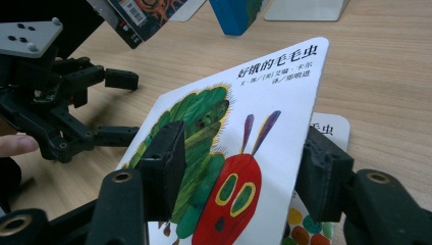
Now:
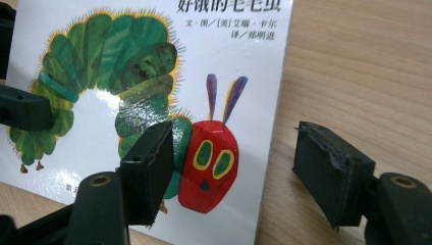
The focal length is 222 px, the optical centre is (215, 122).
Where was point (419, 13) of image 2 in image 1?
[407, 61]
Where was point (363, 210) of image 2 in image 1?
on the gripper
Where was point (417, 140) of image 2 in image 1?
[425, 163]
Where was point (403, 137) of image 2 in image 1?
[413, 162]
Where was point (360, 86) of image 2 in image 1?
[368, 122]
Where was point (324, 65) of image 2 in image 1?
[335, 109]
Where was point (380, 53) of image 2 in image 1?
[381, 94]
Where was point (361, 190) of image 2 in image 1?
on the gripper
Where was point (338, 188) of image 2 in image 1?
on the gripper
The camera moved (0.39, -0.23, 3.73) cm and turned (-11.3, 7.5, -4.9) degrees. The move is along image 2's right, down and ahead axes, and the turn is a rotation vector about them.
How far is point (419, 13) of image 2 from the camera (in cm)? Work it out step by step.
Same point in image 1: (407, 61)
Lens distortion: small
Corrected for the turn = (407, 61) rotated by (11.3, -7.5, 4.9) degrees = (377, 35)
Shift in x = 377 − 419 = -42 px
Pixels from centre = 377 − 215 = 162 px
Depth = (focal length × move right − pixels from centre × move ahead) ÷ shift = (222 × 0.39 − 162 × 3.73) ÷ (-42) = (86.58 − 604.26) ÷ (-42) = -517.68 ÷ (-42) = 12.3 cm
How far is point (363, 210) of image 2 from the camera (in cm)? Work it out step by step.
Same point in image 1: it moves with the camera, so can't triangulate
Depth by eye ≈ 6.4 cm
